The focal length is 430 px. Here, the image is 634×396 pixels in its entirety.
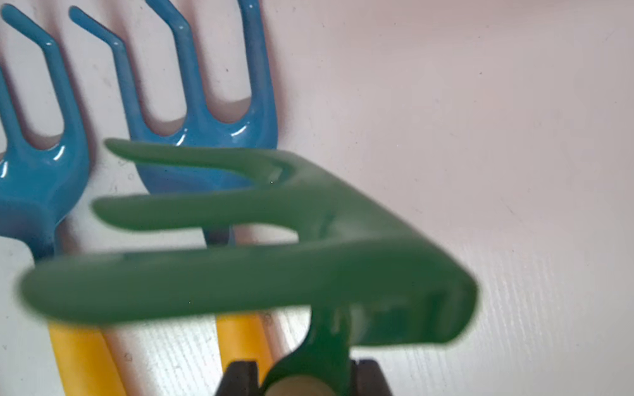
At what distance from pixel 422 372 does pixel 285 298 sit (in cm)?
14.9

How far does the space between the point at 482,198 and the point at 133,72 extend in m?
0.168

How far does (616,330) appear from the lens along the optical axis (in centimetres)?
20.6

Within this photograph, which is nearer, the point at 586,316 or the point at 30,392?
the point at 586,316

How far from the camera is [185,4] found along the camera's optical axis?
182mm

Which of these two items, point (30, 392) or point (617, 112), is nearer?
point (617, 112)

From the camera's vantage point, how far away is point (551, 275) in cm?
20.1

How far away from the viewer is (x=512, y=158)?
0.189m

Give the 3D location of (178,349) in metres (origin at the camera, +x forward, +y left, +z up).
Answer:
(0.226, 0.071, -0.070)

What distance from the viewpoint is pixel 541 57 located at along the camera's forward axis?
0.178m

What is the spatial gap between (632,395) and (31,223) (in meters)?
0.296

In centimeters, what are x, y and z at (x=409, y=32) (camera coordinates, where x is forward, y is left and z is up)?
(17.8, -4.0, 6.7)

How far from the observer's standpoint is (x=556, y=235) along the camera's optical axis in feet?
0.645

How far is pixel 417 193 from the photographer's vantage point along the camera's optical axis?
195 millimetres

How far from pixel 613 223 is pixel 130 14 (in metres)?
0.236

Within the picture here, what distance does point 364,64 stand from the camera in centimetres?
18.3

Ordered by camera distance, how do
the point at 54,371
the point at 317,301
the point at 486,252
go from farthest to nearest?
1. the point at 54,371
2. the point at 486,252
3. the point at 317,301
